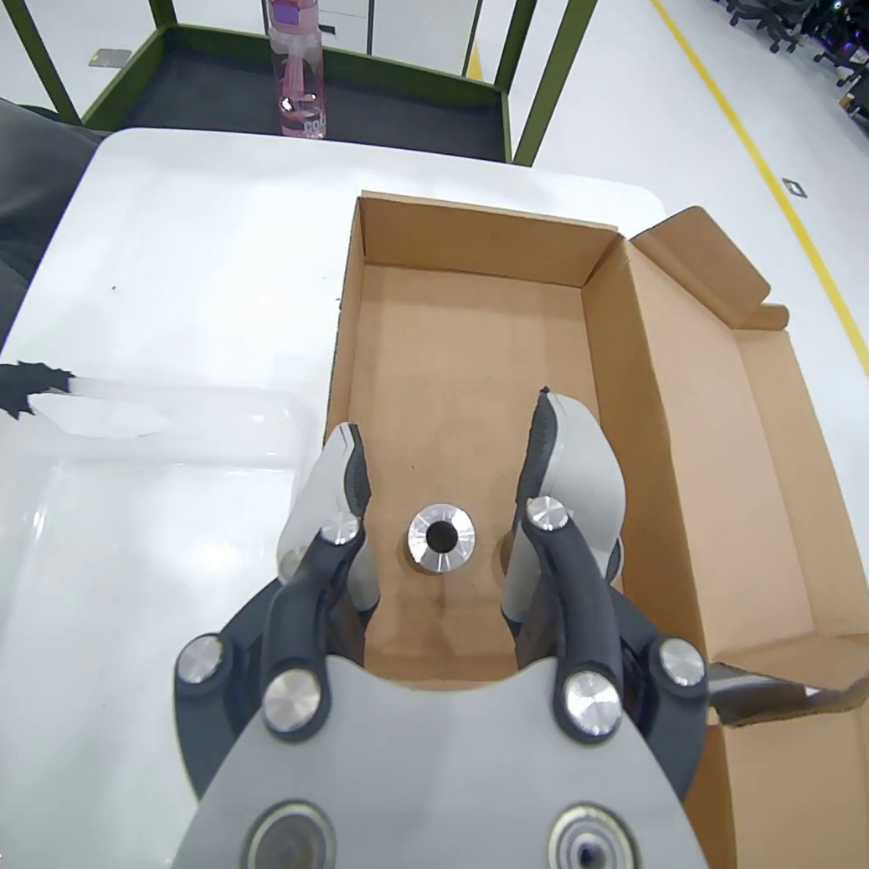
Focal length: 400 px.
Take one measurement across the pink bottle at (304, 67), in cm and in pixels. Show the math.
Real size: about 7.2 cm
Edge pixels: (274, 71), (322, 66)
Size in pixels = sqrt((322 - 274)^2 + (71 - 66)^2) = 48 px
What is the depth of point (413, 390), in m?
0.315
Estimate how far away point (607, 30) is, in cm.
206.1
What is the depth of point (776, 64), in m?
2.535
